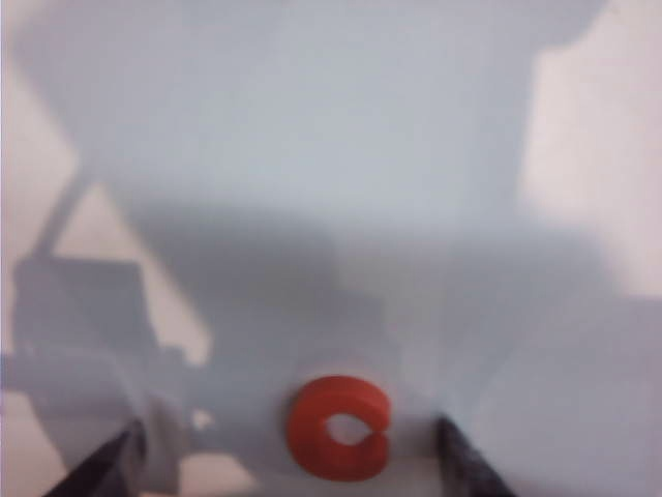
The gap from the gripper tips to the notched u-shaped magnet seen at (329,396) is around 10 mm.
